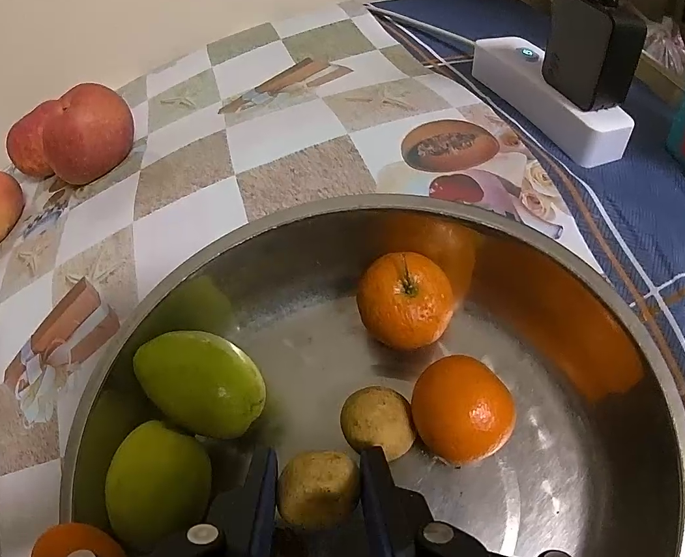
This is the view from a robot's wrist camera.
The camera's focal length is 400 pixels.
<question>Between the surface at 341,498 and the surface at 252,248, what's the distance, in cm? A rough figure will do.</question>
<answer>10 centimetres</answer>
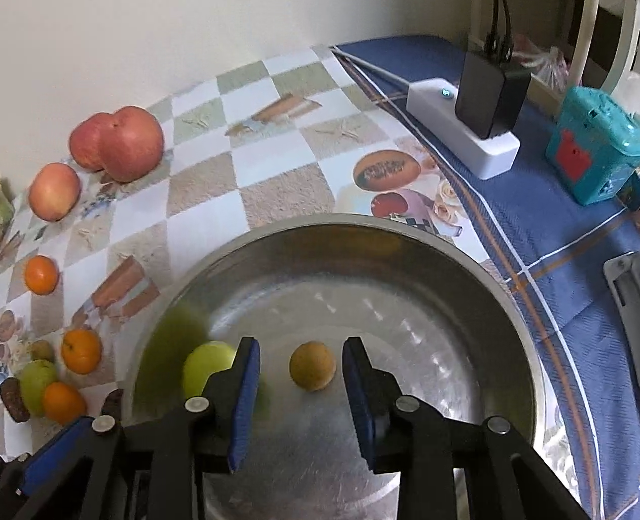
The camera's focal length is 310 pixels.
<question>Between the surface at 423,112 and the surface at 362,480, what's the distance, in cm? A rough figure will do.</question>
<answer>30 centimetres</answer>
